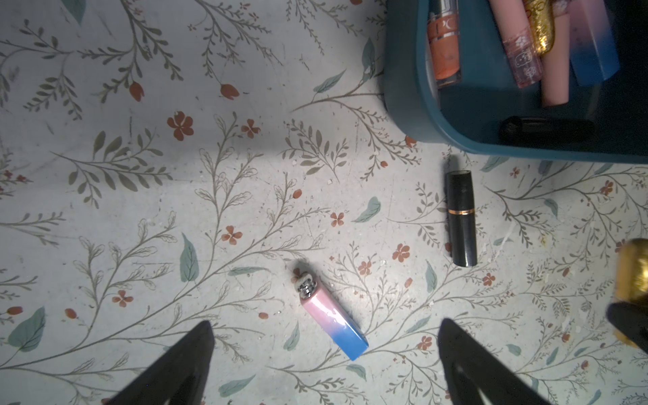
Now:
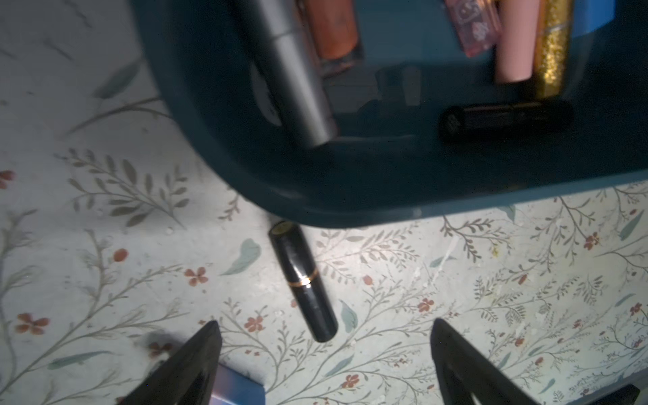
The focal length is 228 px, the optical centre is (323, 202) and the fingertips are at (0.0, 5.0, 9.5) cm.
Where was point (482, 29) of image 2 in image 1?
[532, 71]
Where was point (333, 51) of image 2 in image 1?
[443, 73]
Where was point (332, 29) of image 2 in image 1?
[445, 62]
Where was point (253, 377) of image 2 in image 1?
[355, 318]
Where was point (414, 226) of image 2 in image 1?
[484, 207]
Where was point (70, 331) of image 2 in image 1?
[250, 246]
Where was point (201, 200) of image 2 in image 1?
[353, 163]
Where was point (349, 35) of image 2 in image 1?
[454, 66]
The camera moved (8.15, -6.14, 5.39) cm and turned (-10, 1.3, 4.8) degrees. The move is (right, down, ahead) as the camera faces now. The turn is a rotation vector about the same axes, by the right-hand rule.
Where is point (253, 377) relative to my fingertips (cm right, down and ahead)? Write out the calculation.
In image 1: (355, 318)
Lens distortion: small
Without the rotation = (355, 318) rotated by (10, -1.3, -4.8) degrees = (355, 269)
Disparity in y = 269 − 377 = -108 px
Pixels from centre = 269 − 202 = 67 px
Depth = (focal length × move down − pixels from centre × move ahead) / disparity = (228 × (-6.14) − 67 × 5.39) / (-108) = (-1399.92 − 361.13) / (-108) = -1761.05 / (-108) = 16.3 cm
Right of the camera ≈ -5.0 cm
Down from the camera ≈ 11.8 cm
Offset = (right, down, depth) − fingertips = (-5.0, 11.8, 16.3) − (0.0, 5.0, 9.5) = (-5.0, 6.8, 6.8) cm
Between the fingers? no
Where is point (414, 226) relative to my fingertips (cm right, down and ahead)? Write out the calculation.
In image 1: (484, 207)
Lens distortion: small
Without the rotation = (484, 207) rotated by (10, -1.3, -4.8) degrees = (477, 154)
Disparity in y = 154 − 226 = -72 px
Pixels from centre = 154 − 202 = -48 px
Depth = (focal length × move down − pixels from centre × move ahead) / disparity = (228 × (-6.14) − (-48) × 5.39) / (-72) = (-1399.92 − (-258.72)) / (-72) = -1141.2 / (-72) = 15.9 cm
Right of the camera ≈ 6.3 cm
Down from the camera ≈ 1.5 cm
Offset = (right, down, depth) − fingertips = (6.3, 1.5, 15.9) − (0.0, 5.0, 9.5) = (6.3, -3.5, 6.4) cm
Between the fingers? no
